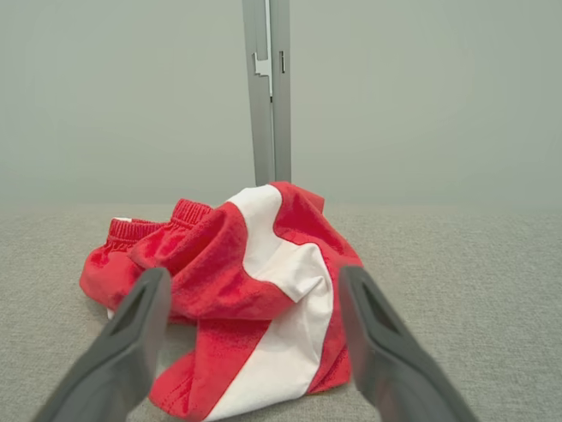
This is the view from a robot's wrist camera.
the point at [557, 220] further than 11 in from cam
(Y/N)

Y

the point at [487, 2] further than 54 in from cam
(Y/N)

N

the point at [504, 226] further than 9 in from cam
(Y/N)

Y

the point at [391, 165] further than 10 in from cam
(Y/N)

Y

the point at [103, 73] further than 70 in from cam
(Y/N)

N

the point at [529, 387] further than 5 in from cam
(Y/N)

Y

